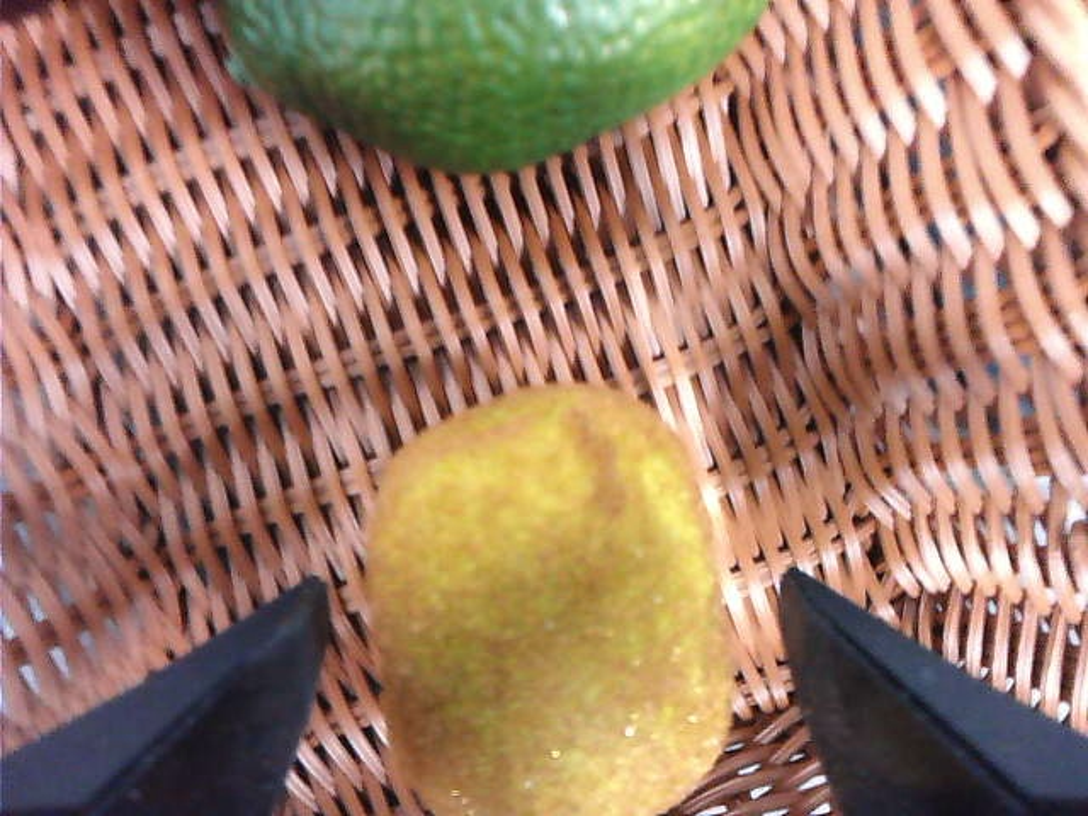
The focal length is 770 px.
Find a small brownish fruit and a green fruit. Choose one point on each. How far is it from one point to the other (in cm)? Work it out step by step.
Small brownish fruit: at (553, 604), depth ~ 10.0 cm
Green fruit: at (483, 67), depth ~ 10.1 cm
Gap in the image plane ~ 7.0 cm
Depth gap = 10.1 - 10.0 = 0.1 cm
Straight-line distance = sqrt(gap in the image plane**2 + depth gap**2) = sqrt(7.0**2 + 0.1**2) = 7.0 cm
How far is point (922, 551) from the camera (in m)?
0.144
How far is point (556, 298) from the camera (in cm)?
14.8
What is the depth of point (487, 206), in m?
0.148
